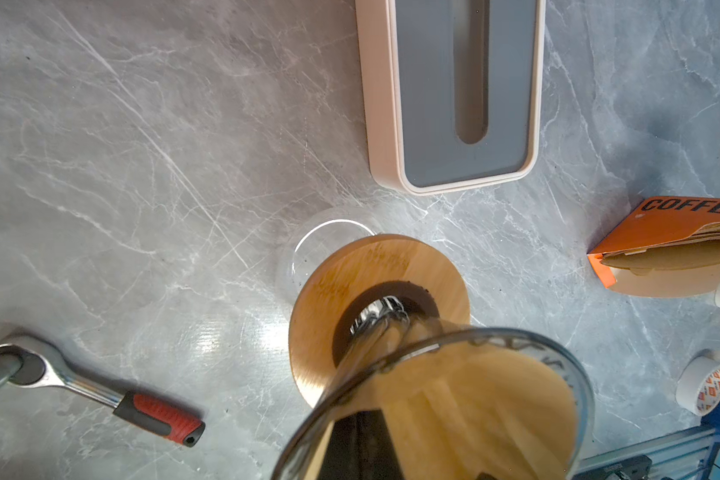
The picture puts the orange box seen at (686, 240) at a depth of 0.305 m.
Lining my fingers up with the orange box seen at (686, 240) takes a sideways move of 0.346 m right.
